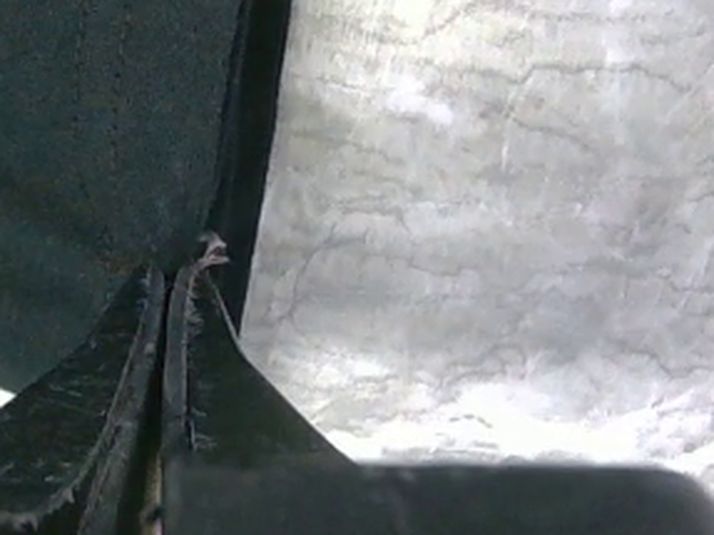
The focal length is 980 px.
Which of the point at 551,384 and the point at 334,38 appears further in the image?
the point at 551,384

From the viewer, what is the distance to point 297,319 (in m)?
0.18

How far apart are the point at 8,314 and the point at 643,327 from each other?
0.372 ft

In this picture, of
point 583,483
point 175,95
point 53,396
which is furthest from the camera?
point 175,95

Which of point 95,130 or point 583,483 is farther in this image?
point 95,130

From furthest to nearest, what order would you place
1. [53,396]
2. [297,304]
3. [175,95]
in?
[297,304], [175,95], [53,396]

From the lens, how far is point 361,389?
0.19 meters

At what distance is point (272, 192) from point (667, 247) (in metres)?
0.07

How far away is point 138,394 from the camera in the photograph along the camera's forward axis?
3.77 inches

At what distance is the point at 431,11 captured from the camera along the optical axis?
0.512 feet

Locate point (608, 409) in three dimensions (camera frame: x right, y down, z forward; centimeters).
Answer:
(4.6, 2.6, 19.5)

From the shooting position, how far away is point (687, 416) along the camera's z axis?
19.7 centimetres

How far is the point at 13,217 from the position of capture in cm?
16.0

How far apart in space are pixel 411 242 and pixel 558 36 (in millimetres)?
43

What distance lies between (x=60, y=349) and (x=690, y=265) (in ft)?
0.37

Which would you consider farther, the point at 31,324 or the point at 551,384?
the point at 551,384

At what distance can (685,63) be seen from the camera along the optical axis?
6.45 inches

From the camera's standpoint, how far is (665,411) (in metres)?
0.20

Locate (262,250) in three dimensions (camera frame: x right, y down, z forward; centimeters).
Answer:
(-1.7, -0.3, 17.4)

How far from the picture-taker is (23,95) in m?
0.15

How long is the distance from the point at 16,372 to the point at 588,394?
0.347 ft

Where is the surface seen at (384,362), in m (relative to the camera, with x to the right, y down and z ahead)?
(0.005, 0.017, 0.186)
